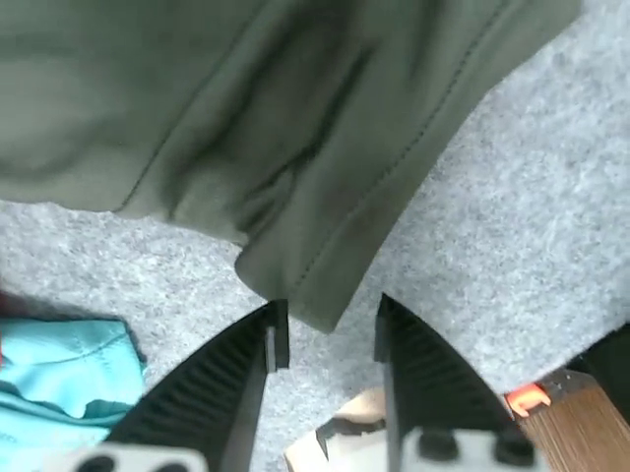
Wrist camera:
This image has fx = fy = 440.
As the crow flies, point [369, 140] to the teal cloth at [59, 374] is 14 cm.
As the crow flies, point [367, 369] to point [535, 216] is 10 cm.
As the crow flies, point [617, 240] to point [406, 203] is 9 cm.
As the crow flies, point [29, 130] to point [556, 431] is 40 cm.
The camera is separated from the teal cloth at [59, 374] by 17 cm.
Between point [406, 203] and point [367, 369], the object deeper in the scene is point [367, 369].
